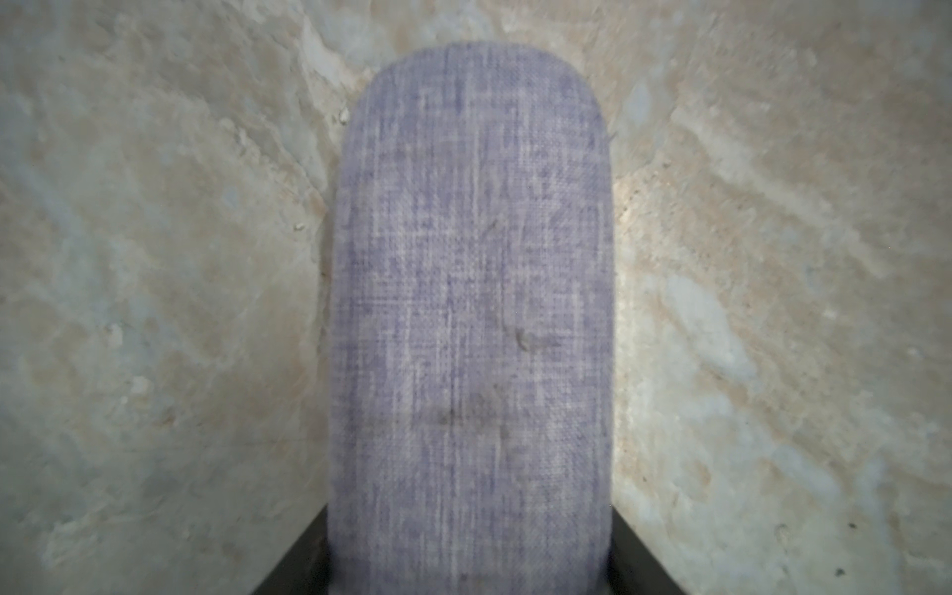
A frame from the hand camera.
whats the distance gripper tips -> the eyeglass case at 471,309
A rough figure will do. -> 0.05 m, roughly.
